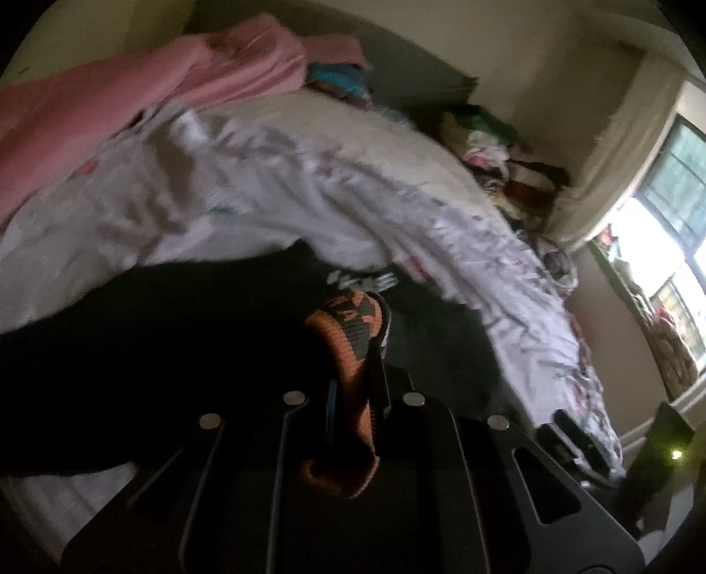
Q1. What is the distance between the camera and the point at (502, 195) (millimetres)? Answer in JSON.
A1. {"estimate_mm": 1519}

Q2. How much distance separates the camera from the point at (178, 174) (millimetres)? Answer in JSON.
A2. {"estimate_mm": 299}

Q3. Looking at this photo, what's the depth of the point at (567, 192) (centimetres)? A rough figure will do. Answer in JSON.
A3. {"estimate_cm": 149}

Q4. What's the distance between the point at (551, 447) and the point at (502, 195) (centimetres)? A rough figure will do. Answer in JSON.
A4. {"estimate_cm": 175}

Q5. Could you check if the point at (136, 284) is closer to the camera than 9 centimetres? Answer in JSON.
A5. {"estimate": false}

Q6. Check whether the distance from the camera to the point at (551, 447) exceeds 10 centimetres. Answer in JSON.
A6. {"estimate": true}

